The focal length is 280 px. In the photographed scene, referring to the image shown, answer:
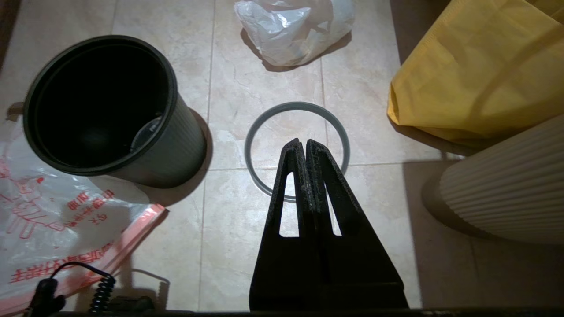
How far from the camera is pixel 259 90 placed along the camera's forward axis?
2.481 feet

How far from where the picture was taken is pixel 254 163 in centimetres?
70.5

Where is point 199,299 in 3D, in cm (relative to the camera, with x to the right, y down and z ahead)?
(-18.2, 31.0, 62.3)

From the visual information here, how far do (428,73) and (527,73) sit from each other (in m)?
0.168

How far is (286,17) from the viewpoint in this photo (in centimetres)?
63.0

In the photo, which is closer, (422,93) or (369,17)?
(422,93)

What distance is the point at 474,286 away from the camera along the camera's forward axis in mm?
610

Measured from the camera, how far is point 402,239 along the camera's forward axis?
64.3 cm

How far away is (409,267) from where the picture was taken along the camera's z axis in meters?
0.626

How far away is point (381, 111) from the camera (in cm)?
72.7

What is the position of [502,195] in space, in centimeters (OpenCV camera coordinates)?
(33.3, 5.6, 42.4)

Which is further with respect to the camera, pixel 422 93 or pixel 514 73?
pixel 422 93

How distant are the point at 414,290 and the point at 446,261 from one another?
9.8 cm

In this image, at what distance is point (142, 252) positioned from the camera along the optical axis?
655 millimetres

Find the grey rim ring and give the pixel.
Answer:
(345,143)

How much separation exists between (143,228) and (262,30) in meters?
0.517

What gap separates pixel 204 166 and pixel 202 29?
40.5 cm
